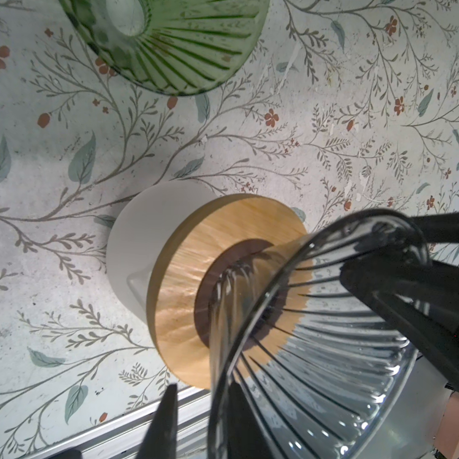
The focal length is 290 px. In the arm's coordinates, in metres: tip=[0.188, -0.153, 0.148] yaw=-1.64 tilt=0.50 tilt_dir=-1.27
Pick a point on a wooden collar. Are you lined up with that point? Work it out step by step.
Wooden collar: at (191, 291)
Where the gripper would land: (156, 332)
Error right in the picture ≈ 0.017 m
Error up in the picture ≈ 0.015 m
Picture right, in the arm's axes = (cos(yaw), sin(yaw)) = (cos(-1.64), sin(-1.64)) = (-0.069, -0.998)
Picture up, in the arm's axes = (-sin(yaw), cos(yaw)) = (0.998, -0.069)
Move = error right × picture right + error up × picture up = 0.017 × (-0.069, -0.998) + 0.015 × (0.998, -0.069) = (0.014, -0.018) m
New position = tip + move = (0.188, -0.153) + (0.014, -0.018) = (0.202, -0.171) m
Length of the move = √(0.014² + (-0.018)²) = 0.023 m
Lined up (within 0.02 m)? 0.023 ≥ 0.02, so no
